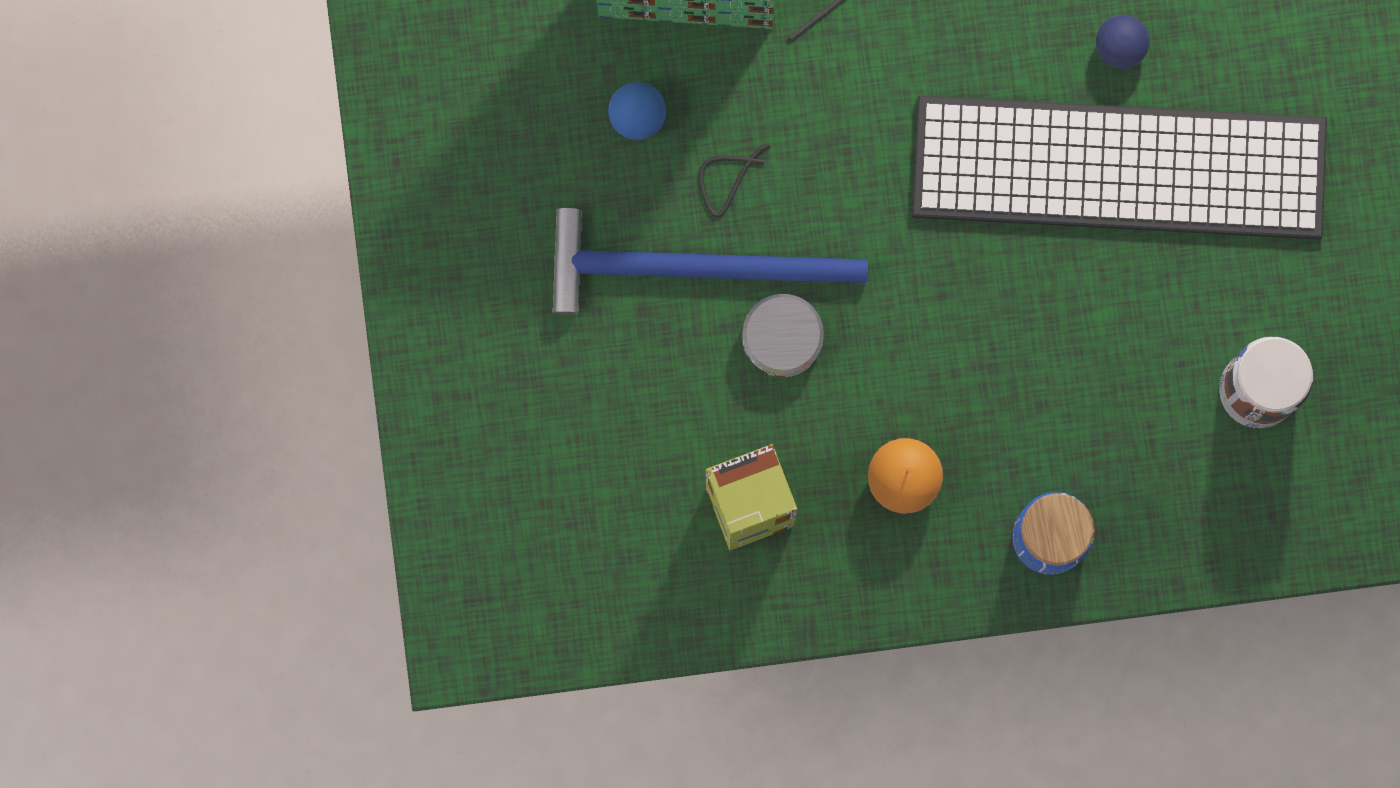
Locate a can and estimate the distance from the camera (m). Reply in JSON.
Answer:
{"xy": [782, 335], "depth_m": 4.139}

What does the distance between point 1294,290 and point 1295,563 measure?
28.9 centimetres

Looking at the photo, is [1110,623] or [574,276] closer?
[574,276]

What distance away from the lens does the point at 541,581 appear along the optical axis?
13.595 ft

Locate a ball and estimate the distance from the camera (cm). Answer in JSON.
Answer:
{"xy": [1122, 41], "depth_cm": 415.5}

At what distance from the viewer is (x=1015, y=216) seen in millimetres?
4175

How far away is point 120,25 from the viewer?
4.868 metres

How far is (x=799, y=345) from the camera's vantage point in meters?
4.138

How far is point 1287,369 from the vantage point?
4034 millimetres

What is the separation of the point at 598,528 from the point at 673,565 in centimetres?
8.8

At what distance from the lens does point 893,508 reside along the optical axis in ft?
13.469

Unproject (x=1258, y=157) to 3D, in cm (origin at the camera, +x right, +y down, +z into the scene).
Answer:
(59.1, -25.0, 417.9)

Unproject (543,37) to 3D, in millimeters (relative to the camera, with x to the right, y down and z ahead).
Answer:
(-167, -380, 4214)

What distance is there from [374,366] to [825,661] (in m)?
0.853

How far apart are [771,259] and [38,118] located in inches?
45.02

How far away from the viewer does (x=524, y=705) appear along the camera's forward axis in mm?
4765

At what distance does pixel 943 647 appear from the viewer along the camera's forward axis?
4773 millimetres

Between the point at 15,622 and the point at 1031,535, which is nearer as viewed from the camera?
the point at 1031,535
